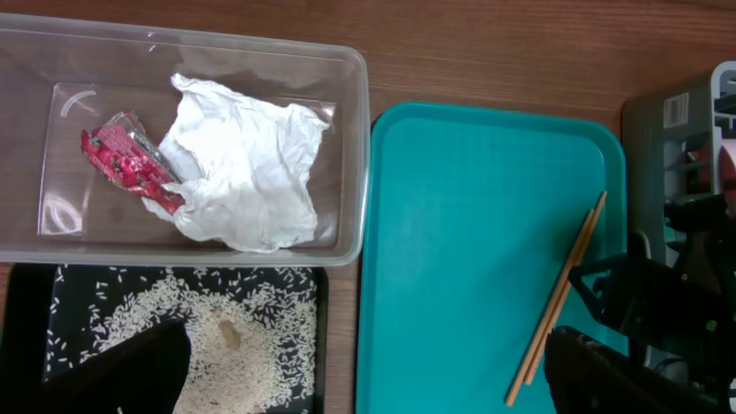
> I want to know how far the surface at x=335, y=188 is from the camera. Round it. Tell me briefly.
About 16 in from the camera.
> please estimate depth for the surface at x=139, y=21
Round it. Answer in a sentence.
I'd say 16 in.
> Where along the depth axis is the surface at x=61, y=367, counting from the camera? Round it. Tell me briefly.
Somewhere near 14 in.
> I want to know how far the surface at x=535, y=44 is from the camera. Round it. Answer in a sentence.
The camera is 18 in from the surface at x=535, y=44.
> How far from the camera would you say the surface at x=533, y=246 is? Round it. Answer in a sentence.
Its depth is about 17 in.
